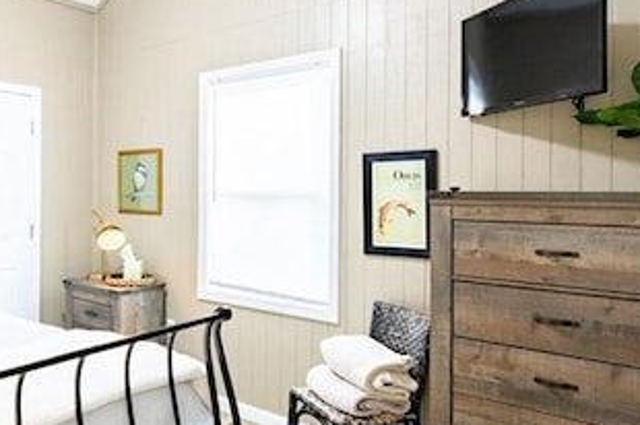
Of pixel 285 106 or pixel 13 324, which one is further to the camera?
pixel 285 106

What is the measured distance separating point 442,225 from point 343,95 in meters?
1.05

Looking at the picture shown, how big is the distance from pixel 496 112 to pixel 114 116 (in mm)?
2694

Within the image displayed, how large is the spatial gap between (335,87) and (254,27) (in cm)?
69

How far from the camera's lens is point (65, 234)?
3.96 meters

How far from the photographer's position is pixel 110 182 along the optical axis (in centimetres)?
407

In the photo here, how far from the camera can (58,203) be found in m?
3.90

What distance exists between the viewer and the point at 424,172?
9.41ft

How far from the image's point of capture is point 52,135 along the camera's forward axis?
3846mm

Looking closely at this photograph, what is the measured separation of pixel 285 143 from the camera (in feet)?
11.1

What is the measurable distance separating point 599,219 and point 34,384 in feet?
6.09

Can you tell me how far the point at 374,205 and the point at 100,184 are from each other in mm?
2222

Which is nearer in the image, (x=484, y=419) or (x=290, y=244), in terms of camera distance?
(x=484, y=419)

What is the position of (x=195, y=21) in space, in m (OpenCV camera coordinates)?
(-0.82, -1.24, 3.64)

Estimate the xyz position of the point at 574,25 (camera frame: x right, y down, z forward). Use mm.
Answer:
(863, -661, 2237)

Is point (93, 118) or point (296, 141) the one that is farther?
point (93, 118)

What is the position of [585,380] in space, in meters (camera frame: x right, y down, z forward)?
(0.84, 0.55, 2.13)

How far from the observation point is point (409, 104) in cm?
291

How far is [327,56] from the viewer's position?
124 inches

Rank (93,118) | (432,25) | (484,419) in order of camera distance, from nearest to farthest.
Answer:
1. (484,419)
2. (432,25)
3. (93,118)

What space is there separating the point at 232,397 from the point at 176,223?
6.46ft

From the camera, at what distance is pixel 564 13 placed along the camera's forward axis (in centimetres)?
226

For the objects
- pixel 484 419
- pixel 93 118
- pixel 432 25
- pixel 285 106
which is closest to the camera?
pixel 484 419
